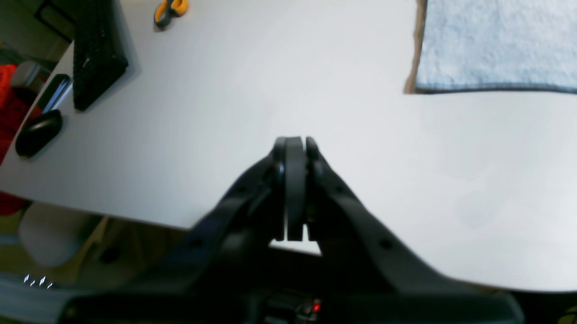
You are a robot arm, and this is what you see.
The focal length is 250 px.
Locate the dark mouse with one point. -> (x=38, y=132)
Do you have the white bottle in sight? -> no
